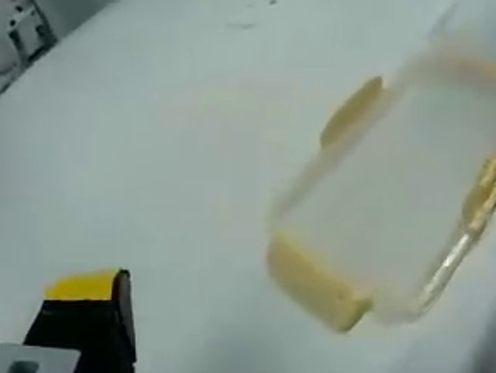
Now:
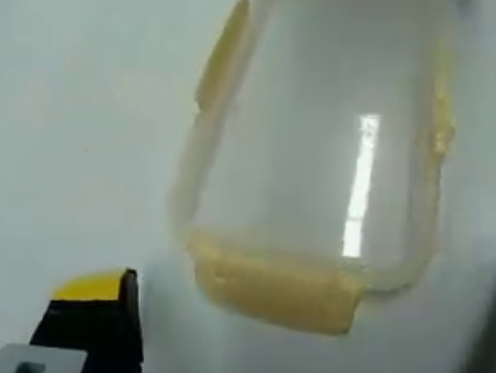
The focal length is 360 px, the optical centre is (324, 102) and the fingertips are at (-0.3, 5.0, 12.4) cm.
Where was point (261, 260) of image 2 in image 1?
[309, 255]
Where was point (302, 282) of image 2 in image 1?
[327, 279]
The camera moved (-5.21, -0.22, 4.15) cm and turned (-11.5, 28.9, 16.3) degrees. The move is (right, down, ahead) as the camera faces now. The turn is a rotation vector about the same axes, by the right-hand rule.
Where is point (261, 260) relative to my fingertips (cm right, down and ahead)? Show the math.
Match in image 1: (309, 255)
Lens distortion: too large to triangulate
Depth by eye ≈ 13.0 cm
Right of the camera ≈ -2.5 cm
Down from the camera ≈ 6.2 cm
From the fingertips = (right, down, depth) - fingertips = (-2.5, 6.2, 13.0) - (-0.3, 5.0, 12.4) = (-2.2, 1.2, 0.6) cm
Between the fingers? maybe
